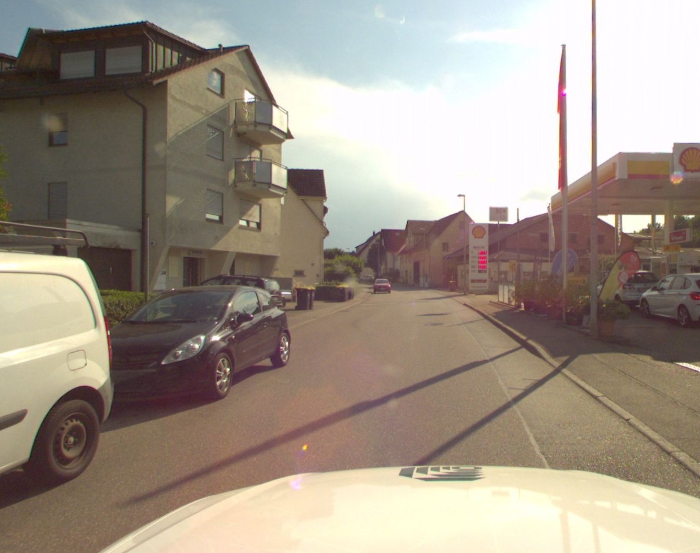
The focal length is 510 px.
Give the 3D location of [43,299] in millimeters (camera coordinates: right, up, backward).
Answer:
(-2254, -168, -4273)

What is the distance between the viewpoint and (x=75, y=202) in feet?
72.7

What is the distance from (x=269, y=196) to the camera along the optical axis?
26.1 meters

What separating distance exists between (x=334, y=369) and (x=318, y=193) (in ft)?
106

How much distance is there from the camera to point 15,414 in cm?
382

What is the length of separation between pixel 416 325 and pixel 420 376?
8683 millimetres

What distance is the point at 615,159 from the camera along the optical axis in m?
15.8

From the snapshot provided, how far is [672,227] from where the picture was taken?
19.2 m

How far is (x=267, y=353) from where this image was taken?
8.52m

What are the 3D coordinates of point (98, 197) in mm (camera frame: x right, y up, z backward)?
(-9596, 3065, -21820)

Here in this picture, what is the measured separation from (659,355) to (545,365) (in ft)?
7.64

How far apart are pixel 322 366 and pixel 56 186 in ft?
59.2

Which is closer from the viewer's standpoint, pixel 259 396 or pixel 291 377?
pixel 259 396

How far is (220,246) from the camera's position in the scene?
2392 centimetres

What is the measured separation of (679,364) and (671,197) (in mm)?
14605

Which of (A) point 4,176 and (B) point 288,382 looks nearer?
(B) point 288,382

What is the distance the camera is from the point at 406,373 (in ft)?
26.8

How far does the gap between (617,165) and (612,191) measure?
318 cm

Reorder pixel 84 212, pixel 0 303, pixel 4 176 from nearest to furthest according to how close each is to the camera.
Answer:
pixel 0 303 → pixel 4 176 → pixel 84 212

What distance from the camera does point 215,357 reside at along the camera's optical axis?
6734 mm

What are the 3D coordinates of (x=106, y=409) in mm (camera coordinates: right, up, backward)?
(-2029, -1121, -4780)

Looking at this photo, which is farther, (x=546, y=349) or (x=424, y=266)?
(x=424, y=266)

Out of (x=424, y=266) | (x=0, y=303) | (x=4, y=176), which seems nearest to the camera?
(x=0, y=303)
